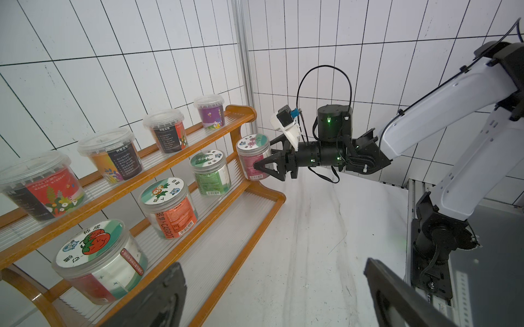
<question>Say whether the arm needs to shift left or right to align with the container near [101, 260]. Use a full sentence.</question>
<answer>Relative to the end effector, the container near [101, 260] falls on the left.</answer>
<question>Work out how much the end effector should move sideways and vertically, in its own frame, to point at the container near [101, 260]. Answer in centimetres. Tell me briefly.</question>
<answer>Move 23.0 centimetres to the left and 13.3 centimetres down.</answer>
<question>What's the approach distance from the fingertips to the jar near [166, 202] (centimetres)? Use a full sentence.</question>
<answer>For the fingertips to be even with the jar near [166, 202], the arm must advance 19.2 centimetres.</answer>
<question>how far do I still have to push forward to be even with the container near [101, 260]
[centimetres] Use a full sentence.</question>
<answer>Projected onto the approach axis, the distance from the fingertips to the container near [101, 260] comes to 10.4 centimetres.</answer>
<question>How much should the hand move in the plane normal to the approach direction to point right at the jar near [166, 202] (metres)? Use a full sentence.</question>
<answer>It's 0.180 metres to the left and 0.110 metres down in the gripper's frame.</answer>
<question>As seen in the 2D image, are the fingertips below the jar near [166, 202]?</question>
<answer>Yes.</answer>
